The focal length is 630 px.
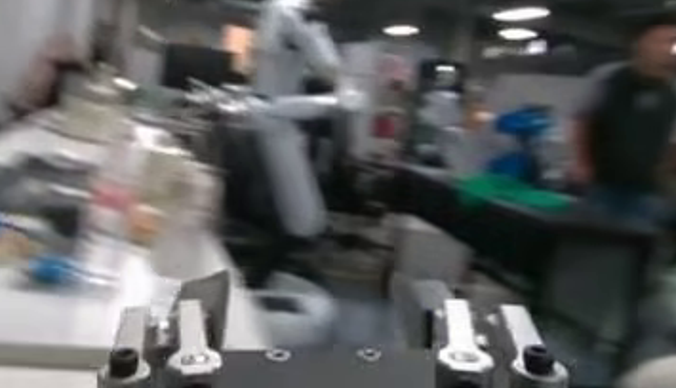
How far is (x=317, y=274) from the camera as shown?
12.477 feet

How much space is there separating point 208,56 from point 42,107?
1.281 meters

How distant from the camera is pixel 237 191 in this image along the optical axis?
3.048 metres

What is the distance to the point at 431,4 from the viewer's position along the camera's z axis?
8081 mm

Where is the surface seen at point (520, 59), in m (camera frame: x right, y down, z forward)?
(2.405, -1.795, 8.507)

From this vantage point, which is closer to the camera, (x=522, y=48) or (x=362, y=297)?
(x=362, y=297)

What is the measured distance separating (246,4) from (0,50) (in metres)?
3.449

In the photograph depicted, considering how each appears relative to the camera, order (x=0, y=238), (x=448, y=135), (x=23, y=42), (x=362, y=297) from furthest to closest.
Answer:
1. (x=448, y=135)
2. (x=23, y=42)
3. (x=362, y=297)
4. (x=0, y=238)

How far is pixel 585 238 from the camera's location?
2.618 meters

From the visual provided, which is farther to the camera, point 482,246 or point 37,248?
point 482,246

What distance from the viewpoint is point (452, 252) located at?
15.258ft

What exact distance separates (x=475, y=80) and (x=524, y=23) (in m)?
0.989

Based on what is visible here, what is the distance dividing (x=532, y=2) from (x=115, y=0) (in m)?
5.324

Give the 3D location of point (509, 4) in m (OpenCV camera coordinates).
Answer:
(2.210, -2.471, 8.249)

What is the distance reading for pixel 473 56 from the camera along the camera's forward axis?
837.9 cm

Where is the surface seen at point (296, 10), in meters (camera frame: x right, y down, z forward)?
(-0.149, -0.642, 2.150)

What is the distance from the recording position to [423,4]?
8057mm

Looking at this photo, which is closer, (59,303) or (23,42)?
(59,303)

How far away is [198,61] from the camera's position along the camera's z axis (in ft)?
15.216

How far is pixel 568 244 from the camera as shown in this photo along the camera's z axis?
8.502 feet

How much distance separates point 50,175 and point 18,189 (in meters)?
0.247

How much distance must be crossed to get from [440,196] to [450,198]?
7.1 centimetres

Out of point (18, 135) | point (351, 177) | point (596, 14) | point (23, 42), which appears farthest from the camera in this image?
point (596, 14)
